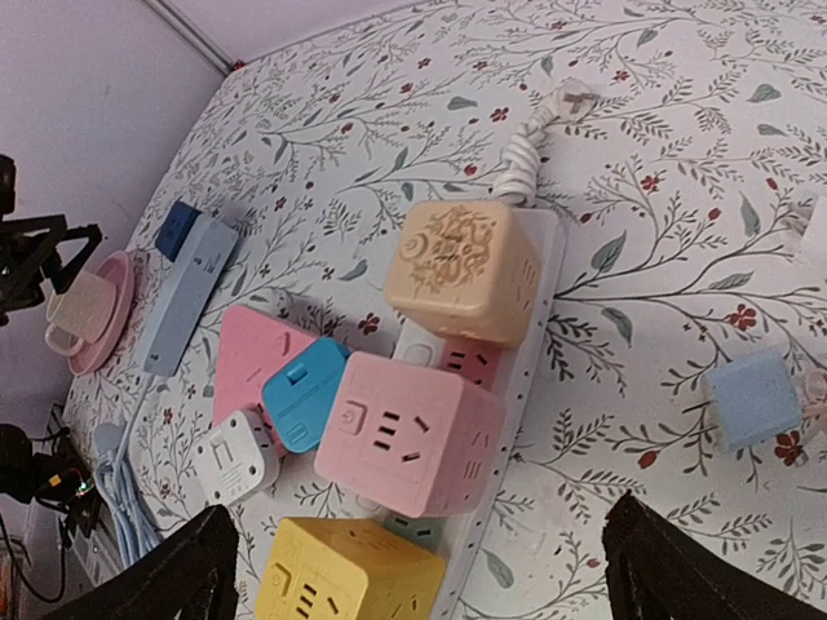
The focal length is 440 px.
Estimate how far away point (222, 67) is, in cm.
74.7
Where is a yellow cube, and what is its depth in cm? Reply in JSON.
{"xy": [355, 575], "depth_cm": 14.8}
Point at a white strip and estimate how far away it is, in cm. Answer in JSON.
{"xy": [529, 368], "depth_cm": 23.2}
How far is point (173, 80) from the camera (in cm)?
68.0
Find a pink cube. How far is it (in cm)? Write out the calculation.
Pixel: (407, 433)
Endpoints: (388, 508), (435, 368)
Span in pixels = √((435 - 388)² + (508 - 368)²) = 148 px
Real span ≈ 5.9 cm
Depth = focal length · real span / span in pixels = 440 · 5.9 / 148 = 17.5 cm
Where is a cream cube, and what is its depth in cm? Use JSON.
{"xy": [459, 271], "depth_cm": 18.7}
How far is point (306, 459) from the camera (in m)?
0.295
